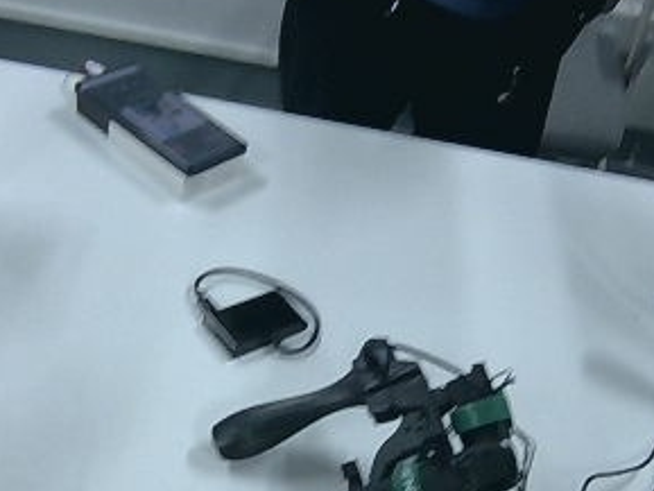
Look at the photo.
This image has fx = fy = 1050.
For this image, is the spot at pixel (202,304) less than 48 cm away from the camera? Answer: no
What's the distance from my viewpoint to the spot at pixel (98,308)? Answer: about 79.9 cm
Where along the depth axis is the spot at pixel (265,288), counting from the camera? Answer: about 84.0 cm
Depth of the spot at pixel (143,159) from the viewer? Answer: about 92.6 cm
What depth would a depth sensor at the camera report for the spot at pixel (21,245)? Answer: about 83.9 cm
